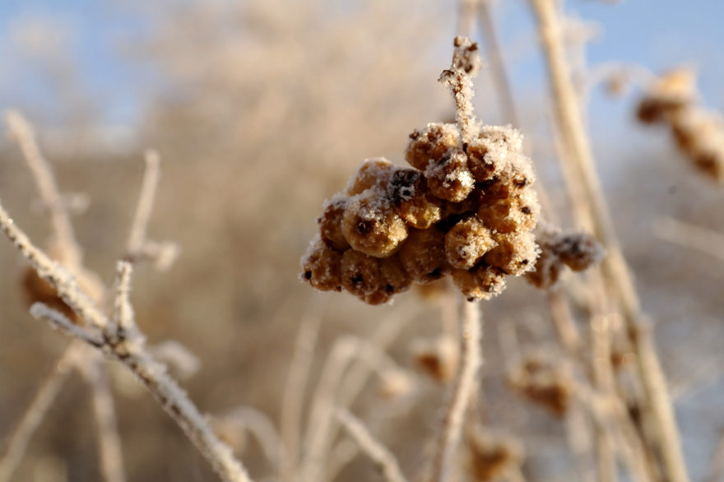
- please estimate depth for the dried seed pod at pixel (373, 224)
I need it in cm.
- Approximately 8.5 cm.
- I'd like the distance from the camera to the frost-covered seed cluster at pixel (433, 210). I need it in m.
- About 0.086 m.
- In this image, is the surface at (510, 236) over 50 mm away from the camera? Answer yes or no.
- yes
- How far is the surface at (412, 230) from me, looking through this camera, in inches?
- It's roughly 3.5 in from the lens.
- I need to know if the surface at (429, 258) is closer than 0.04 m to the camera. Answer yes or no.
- no
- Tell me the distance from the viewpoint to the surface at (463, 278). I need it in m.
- It's about 0.087 m away.
